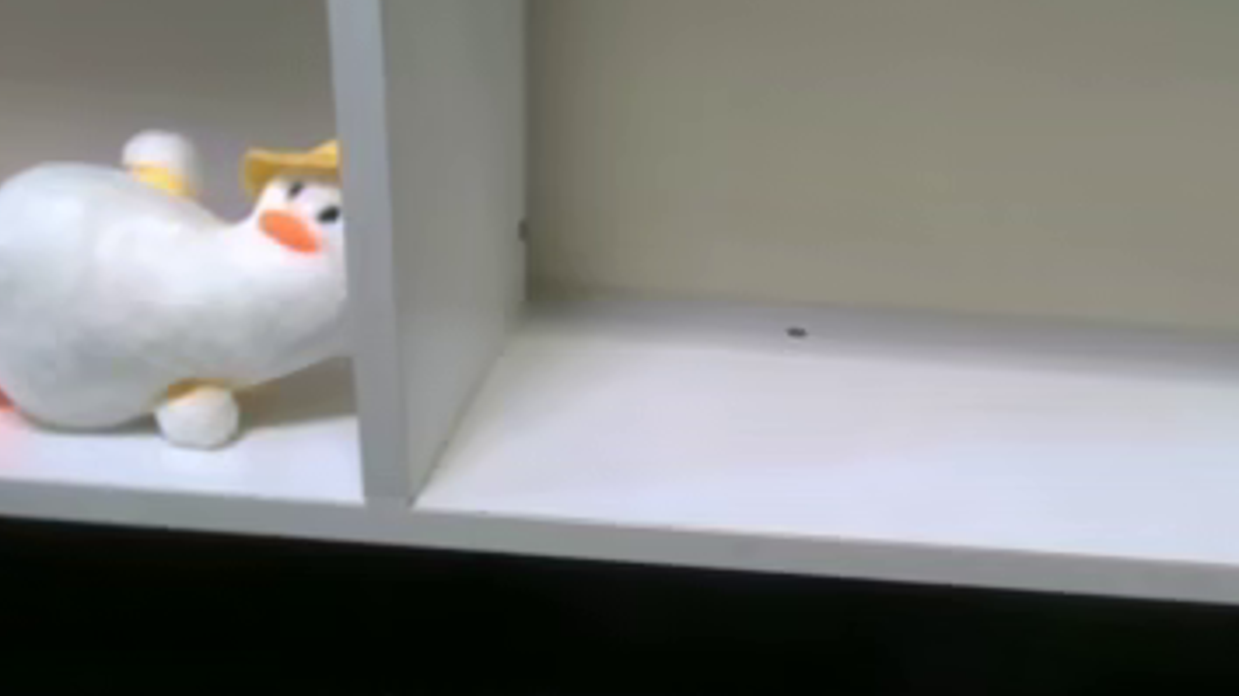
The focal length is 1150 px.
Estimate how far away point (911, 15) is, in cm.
42.9
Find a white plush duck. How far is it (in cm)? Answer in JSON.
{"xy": [148, 306], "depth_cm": 30.7}
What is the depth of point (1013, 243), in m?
0.468
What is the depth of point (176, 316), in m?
0.309
